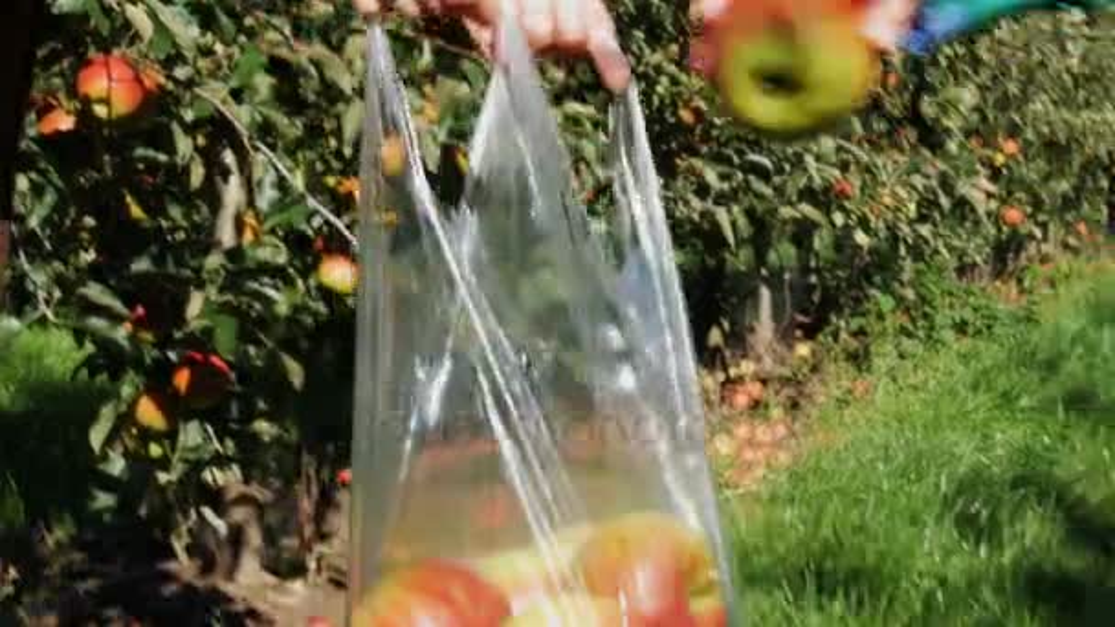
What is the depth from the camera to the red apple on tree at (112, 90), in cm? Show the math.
Edges: (75, 86), (147, 86)
Real span parallel to the image plane ≈ 7.8 cm
Span in pixels = 147 − 75 = 72 px
Focal length ≈ 1810 px
Depth = focal length × real span ÷ span in pixels = 1810 × 7.8 ÷ 72 = 196.1 cm
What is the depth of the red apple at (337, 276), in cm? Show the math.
Edges: (316, 273), (358, 273)
Real span parallel to the image plane ≈ 5.3 cm
Span in pixels = 358 − 316 = 42 px
Depth = focal length × real span ÷ span in pixels = 1810 × 5.3 ÷ 42 = 228.4 cm
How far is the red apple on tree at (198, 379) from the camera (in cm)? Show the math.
Edges: (170, 379), (233, 379)
Real span parallel to the image plane ≈ 7.6 cm
Span in pixels = 233 − 170 = 63 px
Depth = focal length × real span ÷ span in pixels = 1810 × 7.6 ÷ 63 = 218.3 cm
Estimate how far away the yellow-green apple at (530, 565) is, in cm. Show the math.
Edges: (475, 567), (588, 529)
Real span parallel to the image plane ≈ 7.8 cm
Span in pixels = √((588 − 475)² + (567 − 529)²) = 119 px
Depth = focal length × real span ÷ span in pixels = 1810 × 7.8 ÷ 119 = 118.6 cm
